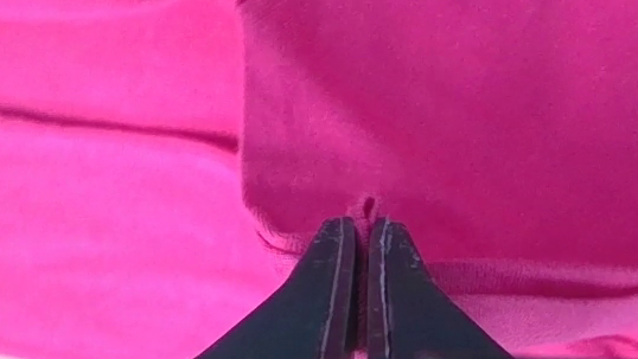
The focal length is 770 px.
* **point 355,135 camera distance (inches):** 9.5
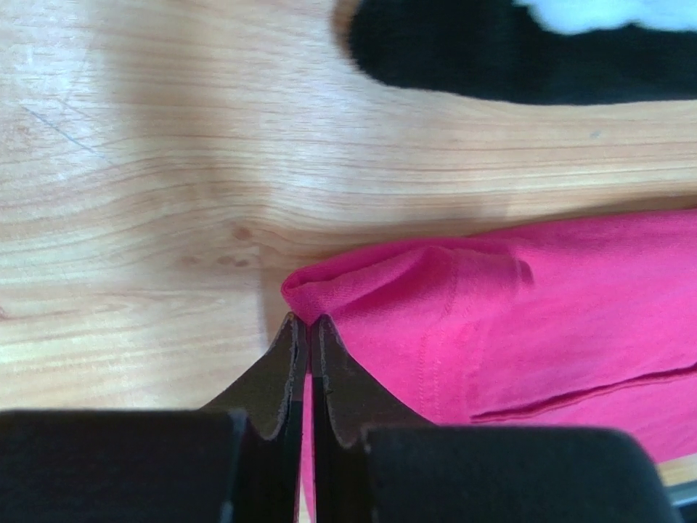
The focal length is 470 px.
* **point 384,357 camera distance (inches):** 7.4
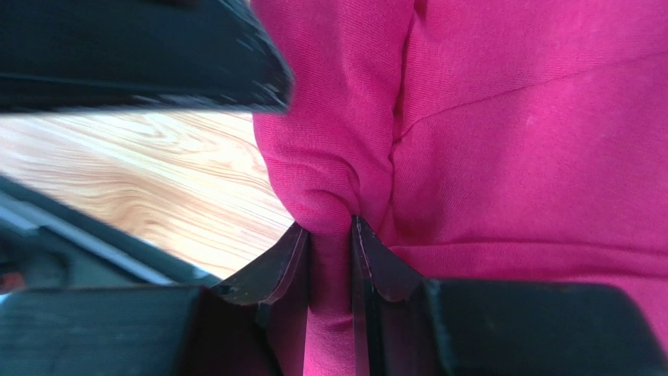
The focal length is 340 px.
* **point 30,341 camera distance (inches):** 1.2
